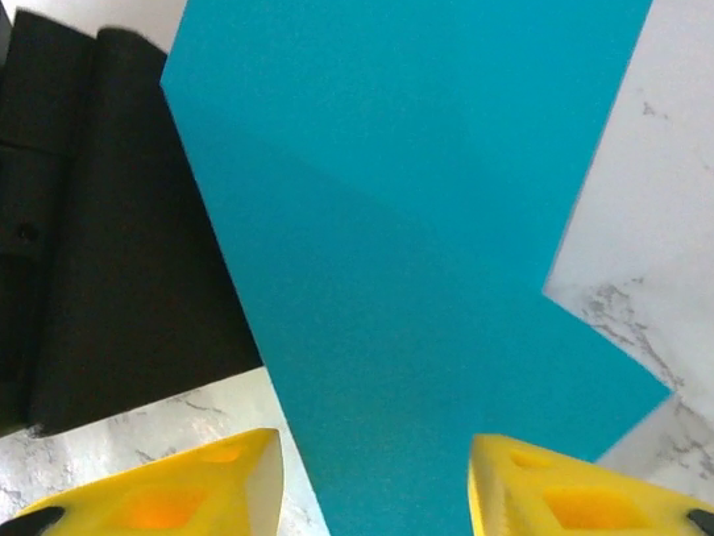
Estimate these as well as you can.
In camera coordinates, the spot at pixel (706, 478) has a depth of 4.3 inches.
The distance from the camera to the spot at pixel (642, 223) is 4.7 inches.
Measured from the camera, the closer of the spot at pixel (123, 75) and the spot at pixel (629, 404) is the spot at pixel (123, 75).
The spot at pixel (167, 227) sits 3.1 inches from the camera.
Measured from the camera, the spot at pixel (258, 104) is 3.3 inches away.
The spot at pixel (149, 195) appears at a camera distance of 3.0 inches.
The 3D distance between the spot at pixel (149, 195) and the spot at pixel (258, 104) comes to 0.9 inches.
